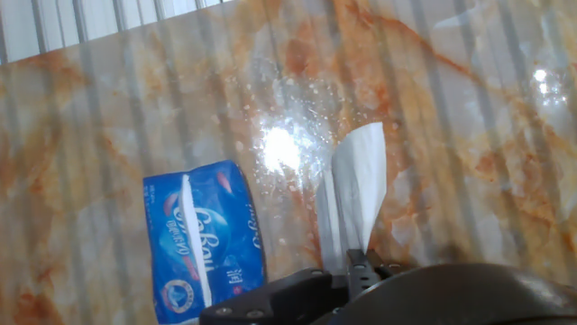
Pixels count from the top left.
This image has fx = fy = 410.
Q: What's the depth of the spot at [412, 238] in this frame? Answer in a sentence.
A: The spot at [412, 238] sits about 16.6in away.
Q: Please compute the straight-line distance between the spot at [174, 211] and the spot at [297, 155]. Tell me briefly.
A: About 5.5in.
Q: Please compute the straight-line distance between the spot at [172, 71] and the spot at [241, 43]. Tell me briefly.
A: Straight line: 3.2in.
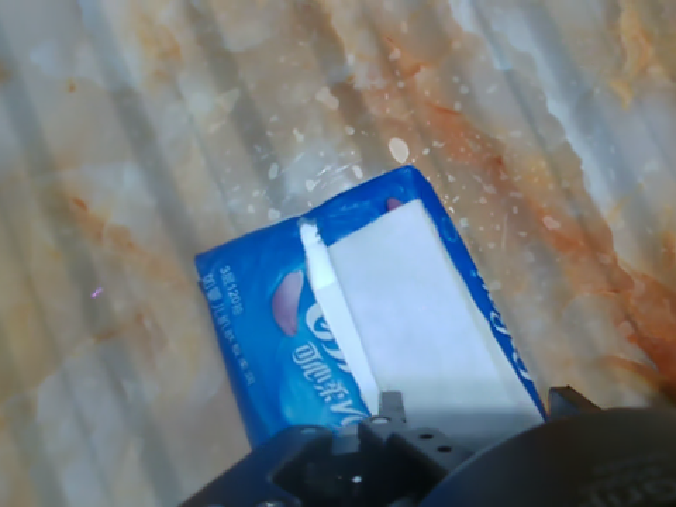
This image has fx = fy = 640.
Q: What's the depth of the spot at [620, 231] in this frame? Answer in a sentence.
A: The spot at [620, 231] sits about 10.5in away.
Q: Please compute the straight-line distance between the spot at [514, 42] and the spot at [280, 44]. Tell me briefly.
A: About 4.1in.
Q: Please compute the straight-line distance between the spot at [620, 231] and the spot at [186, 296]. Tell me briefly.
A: Straight line: 7.4in.
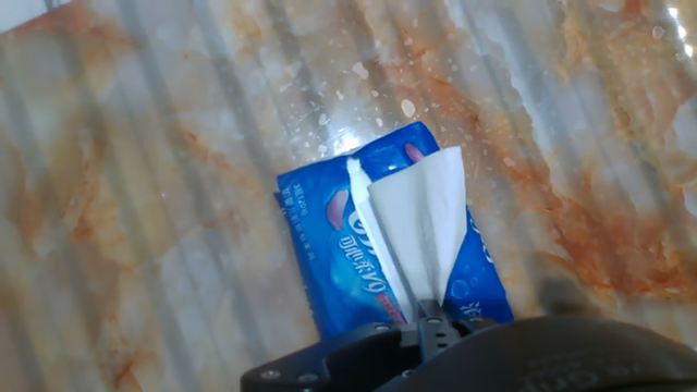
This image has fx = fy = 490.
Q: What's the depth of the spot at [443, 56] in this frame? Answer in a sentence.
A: The spot at [443, 56] sits about 12.5in away.
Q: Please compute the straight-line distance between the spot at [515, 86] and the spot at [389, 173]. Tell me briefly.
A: About 4.7in.
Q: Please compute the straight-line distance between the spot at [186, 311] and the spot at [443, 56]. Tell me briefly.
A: Straight line: 9.1in.
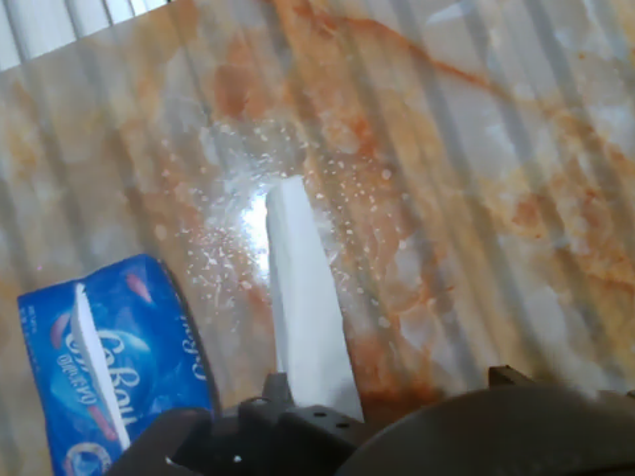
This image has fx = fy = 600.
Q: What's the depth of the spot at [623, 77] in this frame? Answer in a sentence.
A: The spot at [623, 77] sits about 17.4in away.
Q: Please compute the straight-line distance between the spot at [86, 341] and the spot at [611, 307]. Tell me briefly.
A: About 13.7in.
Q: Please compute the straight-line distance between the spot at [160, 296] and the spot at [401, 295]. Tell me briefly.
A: Straight line: 6.5in.
